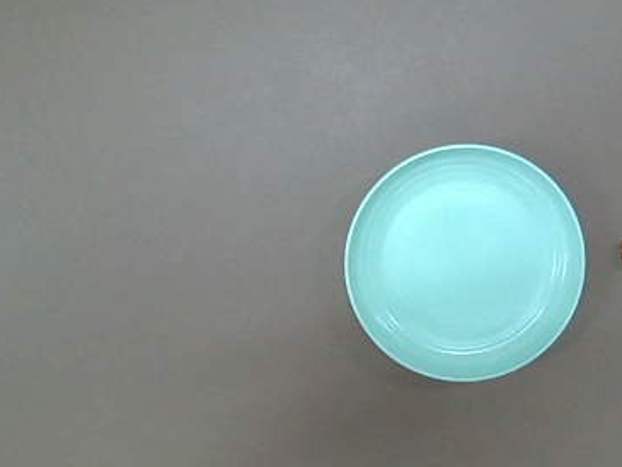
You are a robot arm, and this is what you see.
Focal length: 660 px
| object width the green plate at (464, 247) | 197 mm. |
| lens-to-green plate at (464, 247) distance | 561 mm. |
